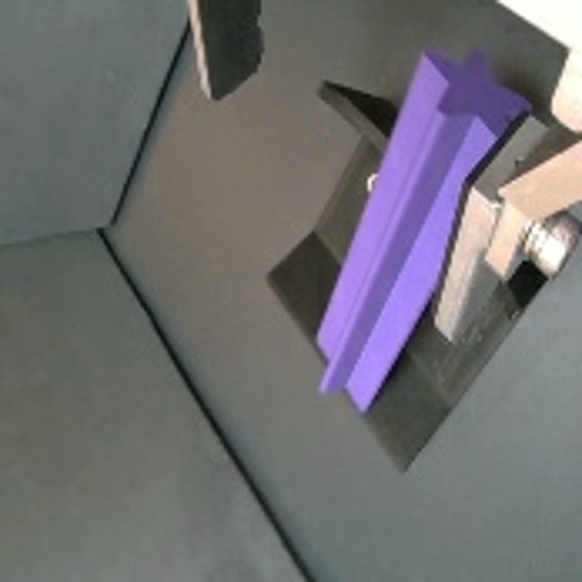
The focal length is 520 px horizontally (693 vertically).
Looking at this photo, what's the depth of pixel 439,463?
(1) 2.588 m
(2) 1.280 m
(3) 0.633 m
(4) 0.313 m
(4)
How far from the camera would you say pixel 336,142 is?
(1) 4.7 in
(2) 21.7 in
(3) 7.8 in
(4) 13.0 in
(4)
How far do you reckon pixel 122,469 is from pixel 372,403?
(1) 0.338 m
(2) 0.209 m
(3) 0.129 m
(2)
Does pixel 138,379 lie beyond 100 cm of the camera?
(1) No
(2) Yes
(1)
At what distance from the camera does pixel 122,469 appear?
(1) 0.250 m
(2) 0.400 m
(2)
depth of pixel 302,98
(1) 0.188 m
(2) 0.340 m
(2)
